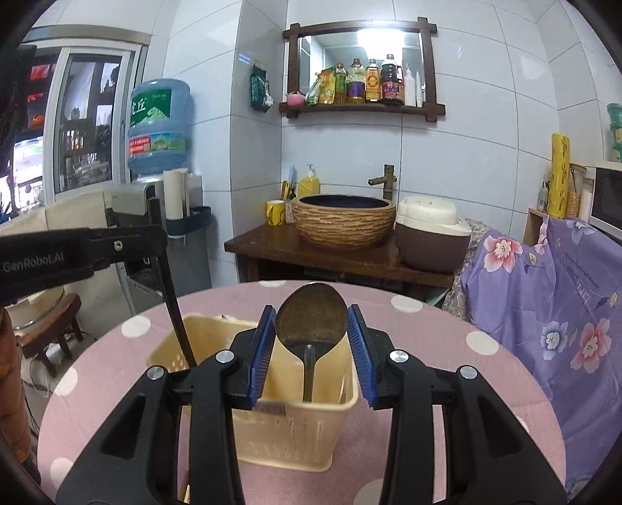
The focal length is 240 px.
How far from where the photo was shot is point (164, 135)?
67.2 centimetres

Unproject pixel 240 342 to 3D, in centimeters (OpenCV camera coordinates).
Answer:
(-2.8, 3.7, 8.8)

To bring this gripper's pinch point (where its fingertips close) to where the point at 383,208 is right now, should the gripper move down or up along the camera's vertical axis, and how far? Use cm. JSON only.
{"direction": "up", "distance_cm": 17.1}

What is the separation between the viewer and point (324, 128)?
1025 millimetres

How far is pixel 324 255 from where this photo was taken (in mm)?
736

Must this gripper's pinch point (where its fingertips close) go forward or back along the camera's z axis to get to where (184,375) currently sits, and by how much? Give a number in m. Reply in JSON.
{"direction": "back", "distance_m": 0.063}

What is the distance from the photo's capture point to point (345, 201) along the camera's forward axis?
997 mm

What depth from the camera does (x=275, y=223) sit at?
42.30 inches

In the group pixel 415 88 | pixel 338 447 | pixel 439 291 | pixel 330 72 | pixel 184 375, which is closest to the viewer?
pixel 184 375

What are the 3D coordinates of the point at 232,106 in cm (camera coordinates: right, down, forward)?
(-29.5, -53.9, 74.0)

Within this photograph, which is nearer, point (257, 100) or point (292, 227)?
point (257, 100)

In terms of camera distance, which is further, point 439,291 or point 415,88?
point 415,88

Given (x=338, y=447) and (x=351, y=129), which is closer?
(x=338, y=447)

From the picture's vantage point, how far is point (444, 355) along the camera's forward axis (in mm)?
320

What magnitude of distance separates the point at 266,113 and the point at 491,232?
1.023 metres

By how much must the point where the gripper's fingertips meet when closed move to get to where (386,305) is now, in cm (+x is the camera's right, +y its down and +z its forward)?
(15.4, 7.7, 34.1)

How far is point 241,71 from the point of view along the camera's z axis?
2.352ft

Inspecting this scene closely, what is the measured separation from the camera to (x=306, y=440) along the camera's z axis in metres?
0.133

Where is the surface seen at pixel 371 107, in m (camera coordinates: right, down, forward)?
(0.250, -0.607, 0.855)

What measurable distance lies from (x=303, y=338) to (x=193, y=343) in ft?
0.405

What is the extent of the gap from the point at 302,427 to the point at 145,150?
0.928 meters

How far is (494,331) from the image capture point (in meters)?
0.487

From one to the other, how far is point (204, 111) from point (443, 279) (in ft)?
3.420

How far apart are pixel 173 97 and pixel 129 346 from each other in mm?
830

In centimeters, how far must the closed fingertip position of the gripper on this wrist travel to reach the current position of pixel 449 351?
33.1

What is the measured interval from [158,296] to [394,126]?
3.984ft

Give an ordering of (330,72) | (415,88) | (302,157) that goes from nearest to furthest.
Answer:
(415,88) < (330,72) < (302,157)
